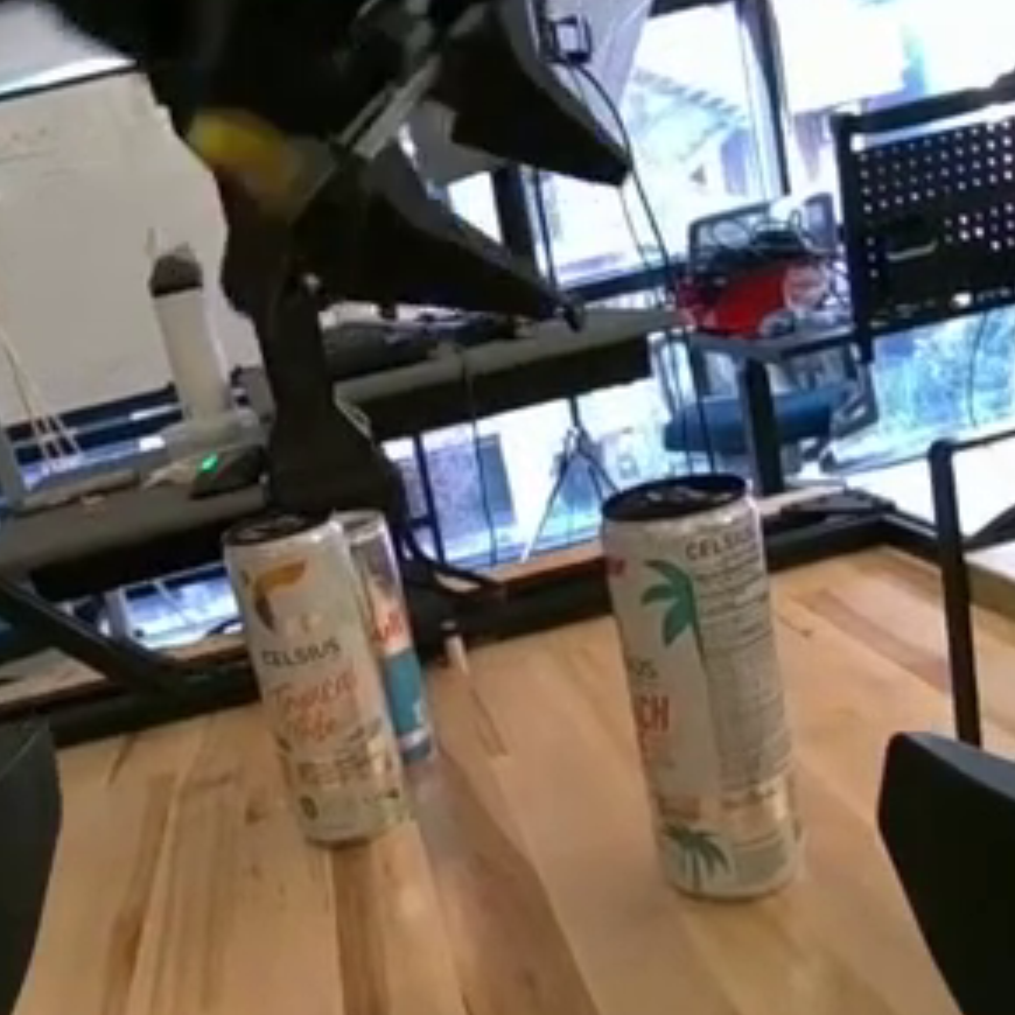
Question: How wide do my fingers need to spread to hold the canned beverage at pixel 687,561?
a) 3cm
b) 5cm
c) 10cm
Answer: b) 5cm

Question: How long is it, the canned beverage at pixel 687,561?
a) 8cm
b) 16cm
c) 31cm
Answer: b) 16cm

